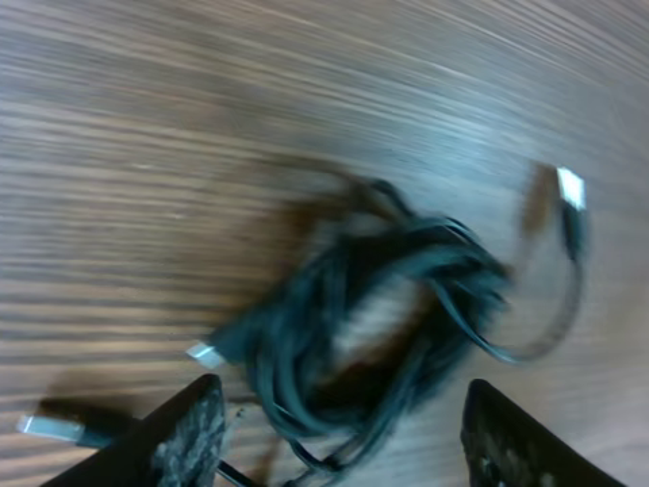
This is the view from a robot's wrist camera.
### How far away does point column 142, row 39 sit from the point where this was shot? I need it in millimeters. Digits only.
104

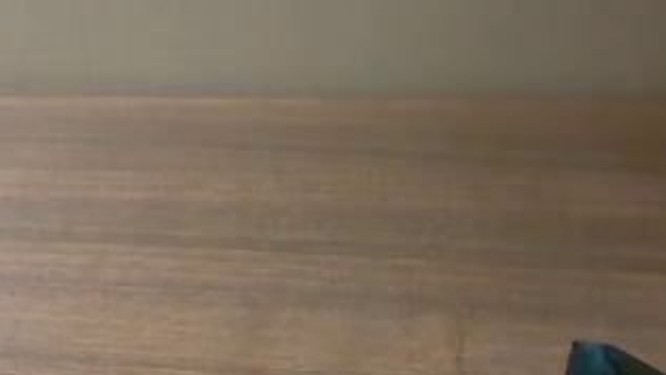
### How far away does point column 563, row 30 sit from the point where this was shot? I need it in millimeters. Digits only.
604

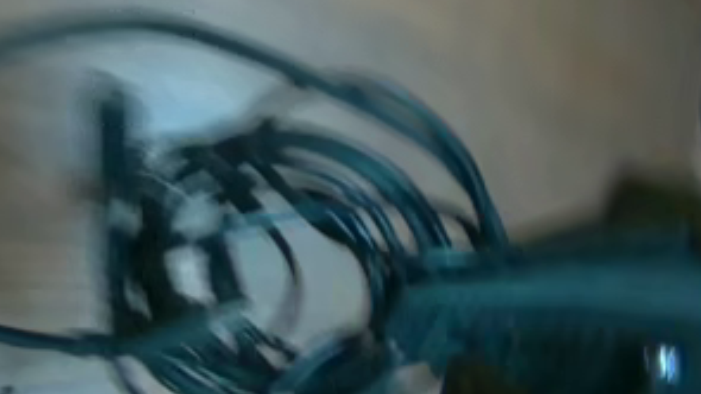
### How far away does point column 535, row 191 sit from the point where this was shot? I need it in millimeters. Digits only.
573

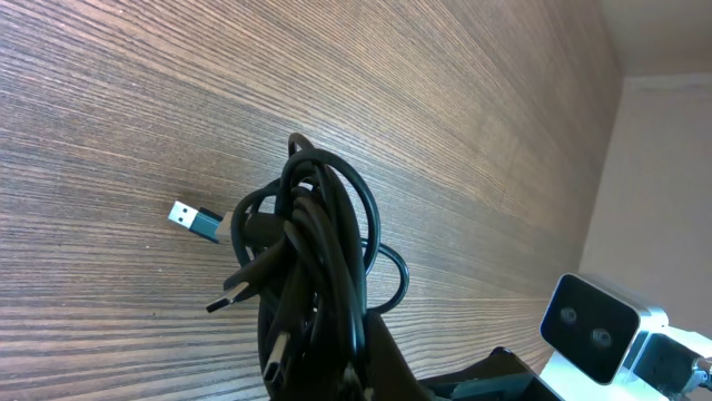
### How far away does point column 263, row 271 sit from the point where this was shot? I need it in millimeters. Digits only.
99

